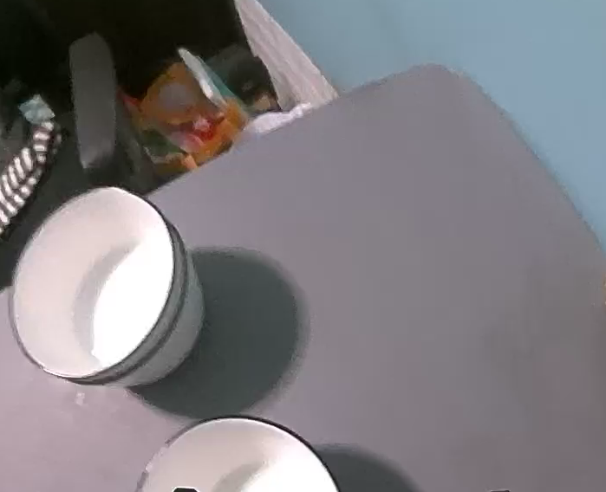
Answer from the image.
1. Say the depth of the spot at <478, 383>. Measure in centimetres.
28.7 cm
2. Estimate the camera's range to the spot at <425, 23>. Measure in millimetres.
413 mm
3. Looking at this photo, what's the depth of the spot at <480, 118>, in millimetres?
372 mm
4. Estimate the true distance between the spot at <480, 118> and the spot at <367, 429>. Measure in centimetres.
23.6 cm
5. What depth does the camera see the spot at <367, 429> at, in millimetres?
288 mm
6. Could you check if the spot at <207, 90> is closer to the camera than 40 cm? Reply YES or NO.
NO
